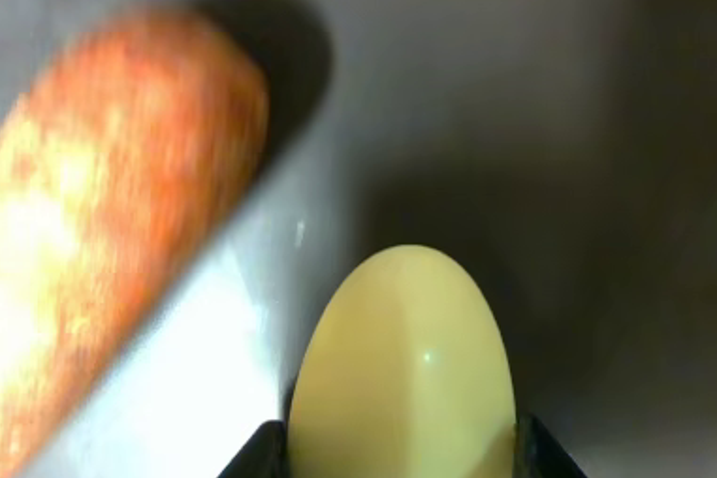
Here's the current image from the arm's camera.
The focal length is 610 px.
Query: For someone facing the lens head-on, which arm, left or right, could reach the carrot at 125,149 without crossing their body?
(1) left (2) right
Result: (2)
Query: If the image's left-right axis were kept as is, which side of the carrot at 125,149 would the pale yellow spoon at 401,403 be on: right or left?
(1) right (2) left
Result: (1)
